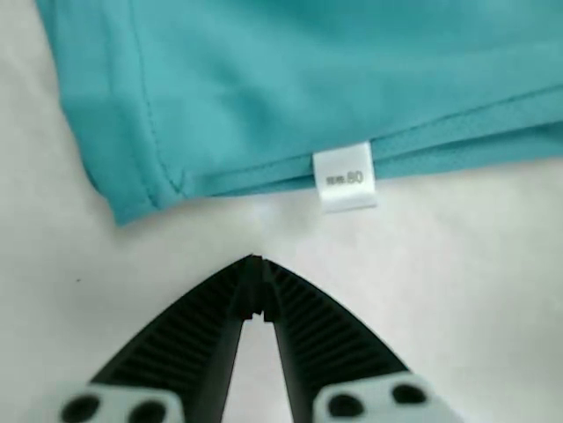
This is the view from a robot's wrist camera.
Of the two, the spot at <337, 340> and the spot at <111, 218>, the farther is the spot at <111, 218>.
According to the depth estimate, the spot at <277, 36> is 10.5cm from the camera.
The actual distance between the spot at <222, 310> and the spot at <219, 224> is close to 2.9cm.
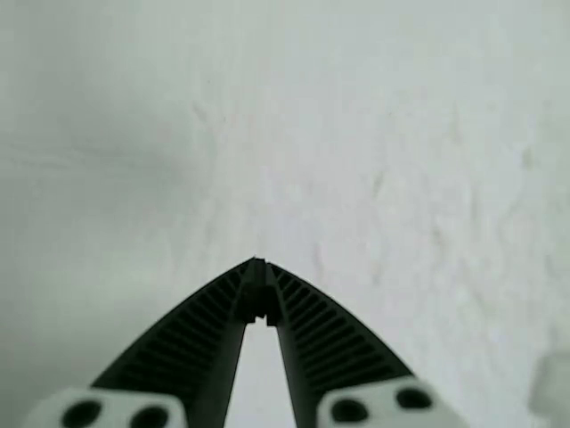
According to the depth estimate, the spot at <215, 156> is 20.0cm from the camera.
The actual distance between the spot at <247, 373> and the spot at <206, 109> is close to 13.2cm.
